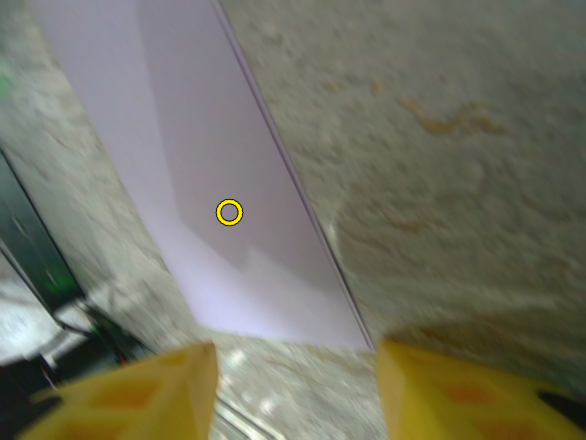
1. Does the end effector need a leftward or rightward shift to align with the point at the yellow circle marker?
Confirmed: left.
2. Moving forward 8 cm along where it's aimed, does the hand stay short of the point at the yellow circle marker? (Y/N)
N
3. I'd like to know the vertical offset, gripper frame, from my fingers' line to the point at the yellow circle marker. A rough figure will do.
Looks like 3 cm up.
